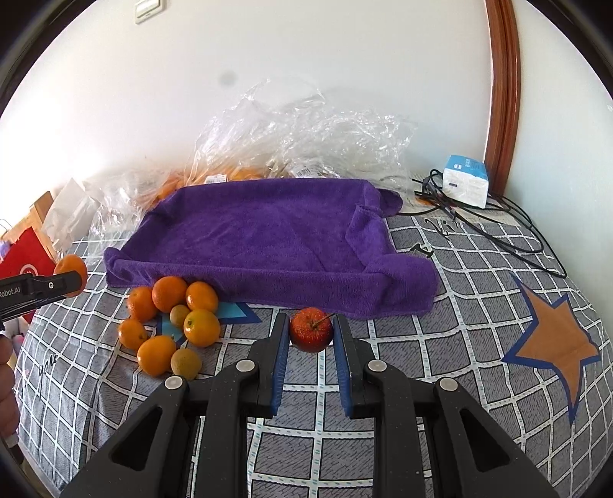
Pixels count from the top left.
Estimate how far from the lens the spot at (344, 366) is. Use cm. 7.8
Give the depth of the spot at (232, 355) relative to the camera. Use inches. 7.0
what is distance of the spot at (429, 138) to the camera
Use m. 0.428
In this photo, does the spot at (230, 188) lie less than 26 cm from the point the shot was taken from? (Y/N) N
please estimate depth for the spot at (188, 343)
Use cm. 18.9
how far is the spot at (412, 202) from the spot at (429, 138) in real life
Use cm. 21.5
